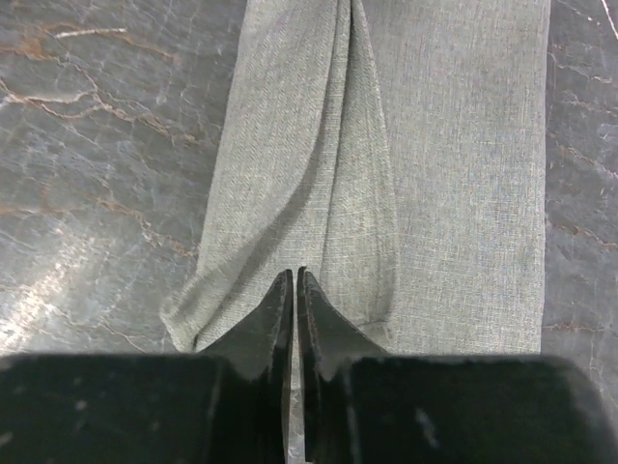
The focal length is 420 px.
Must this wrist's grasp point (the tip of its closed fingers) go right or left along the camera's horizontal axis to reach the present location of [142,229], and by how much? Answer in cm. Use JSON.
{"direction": "left", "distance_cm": 7.7}

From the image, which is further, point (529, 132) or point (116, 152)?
point (529, 132)

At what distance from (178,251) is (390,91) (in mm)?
149

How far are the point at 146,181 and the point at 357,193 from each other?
0.354 feet

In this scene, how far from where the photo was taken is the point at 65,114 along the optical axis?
0.200m

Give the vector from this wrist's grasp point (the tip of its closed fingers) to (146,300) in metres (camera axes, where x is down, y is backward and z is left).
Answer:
(0.015, -0.048, 0.073)

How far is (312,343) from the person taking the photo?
0.086m

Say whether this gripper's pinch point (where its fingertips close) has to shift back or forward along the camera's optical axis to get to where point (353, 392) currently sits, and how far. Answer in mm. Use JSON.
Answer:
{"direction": "back", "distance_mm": 117}

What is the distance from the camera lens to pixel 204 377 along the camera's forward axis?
0.033 m

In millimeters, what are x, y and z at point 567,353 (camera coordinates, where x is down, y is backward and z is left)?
(72, -247, -152)

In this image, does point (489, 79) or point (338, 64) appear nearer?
point (338, 64)

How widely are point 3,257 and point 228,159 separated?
11.3 centimetres

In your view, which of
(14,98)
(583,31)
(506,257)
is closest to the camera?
(14,98)

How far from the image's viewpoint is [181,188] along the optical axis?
20.8 cm

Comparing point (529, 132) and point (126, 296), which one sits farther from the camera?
point (529, 132)

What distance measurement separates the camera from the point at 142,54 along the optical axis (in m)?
0.213

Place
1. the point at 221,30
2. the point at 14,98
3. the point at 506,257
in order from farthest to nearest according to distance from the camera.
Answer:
1. the point at 506,257
2. the point at 221,30
3. the point at 14,98

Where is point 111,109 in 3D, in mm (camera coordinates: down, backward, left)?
(-61, -206, 99)

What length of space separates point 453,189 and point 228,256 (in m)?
0.135

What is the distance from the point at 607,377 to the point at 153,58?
31.7cm

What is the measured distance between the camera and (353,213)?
0.724 ft

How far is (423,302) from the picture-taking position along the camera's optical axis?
0.231 meters

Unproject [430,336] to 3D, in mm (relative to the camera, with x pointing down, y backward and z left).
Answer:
(57, -228, -66)

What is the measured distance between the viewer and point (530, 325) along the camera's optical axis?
0.793ft

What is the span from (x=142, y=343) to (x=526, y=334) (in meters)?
0.209

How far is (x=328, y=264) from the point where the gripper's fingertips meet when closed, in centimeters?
6.7

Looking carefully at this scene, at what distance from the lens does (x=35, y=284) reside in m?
0.188
